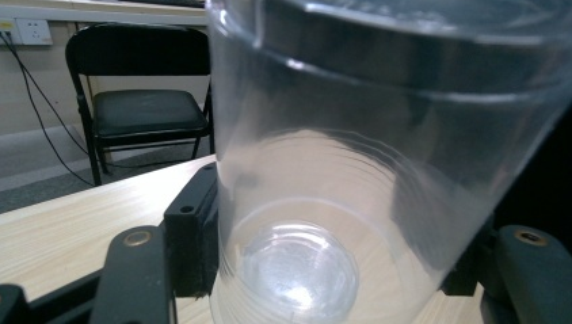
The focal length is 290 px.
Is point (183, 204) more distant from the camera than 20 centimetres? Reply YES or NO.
NO

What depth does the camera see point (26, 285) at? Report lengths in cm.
roughly 27.2 centimetres

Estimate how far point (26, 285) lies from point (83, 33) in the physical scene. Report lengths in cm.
roughly 72.4 centimetres

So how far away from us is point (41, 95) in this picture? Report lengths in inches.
roughly 42.0 inches

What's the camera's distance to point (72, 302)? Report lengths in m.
roughly 0.060 metres

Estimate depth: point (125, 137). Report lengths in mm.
roughly 955 millimetres

